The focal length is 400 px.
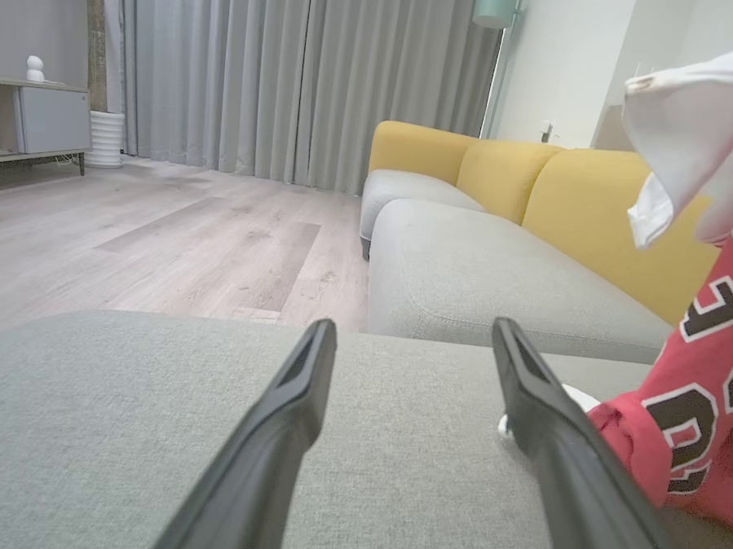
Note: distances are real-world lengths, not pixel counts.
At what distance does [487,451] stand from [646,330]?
1.882 ft

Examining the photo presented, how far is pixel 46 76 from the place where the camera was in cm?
254.7

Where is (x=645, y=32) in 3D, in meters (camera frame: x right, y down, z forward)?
(1.158, -1.016, 1.561)

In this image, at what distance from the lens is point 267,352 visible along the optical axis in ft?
1.21

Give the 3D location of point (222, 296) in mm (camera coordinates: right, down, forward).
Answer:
(-448, 73, 1301)

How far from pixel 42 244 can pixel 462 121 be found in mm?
3013

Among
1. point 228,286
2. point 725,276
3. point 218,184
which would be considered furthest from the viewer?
point 218,184

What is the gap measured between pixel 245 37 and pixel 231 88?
0.39 meters

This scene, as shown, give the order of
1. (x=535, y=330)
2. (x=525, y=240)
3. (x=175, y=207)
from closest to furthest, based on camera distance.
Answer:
(x=535, y=330) < (x=525, y=240) < (x=175, y=207)

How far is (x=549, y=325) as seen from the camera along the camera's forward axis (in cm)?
61.7

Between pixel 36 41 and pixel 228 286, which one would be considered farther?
pixel 36 41

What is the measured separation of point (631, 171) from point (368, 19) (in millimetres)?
2856

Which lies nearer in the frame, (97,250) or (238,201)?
(97,250)

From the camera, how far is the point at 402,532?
0.663 ft

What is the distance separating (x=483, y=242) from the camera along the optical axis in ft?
3.23

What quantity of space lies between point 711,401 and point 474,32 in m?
3.71

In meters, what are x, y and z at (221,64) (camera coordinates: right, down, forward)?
(-1.119, -1.632, 3.303)

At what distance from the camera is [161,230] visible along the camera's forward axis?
5.930 feet

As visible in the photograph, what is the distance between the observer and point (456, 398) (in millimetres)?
320

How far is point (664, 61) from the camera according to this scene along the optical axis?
1.57 meters

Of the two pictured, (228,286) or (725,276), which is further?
(228,286)

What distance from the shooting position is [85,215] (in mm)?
1841

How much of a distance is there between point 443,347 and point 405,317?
0.23 meters
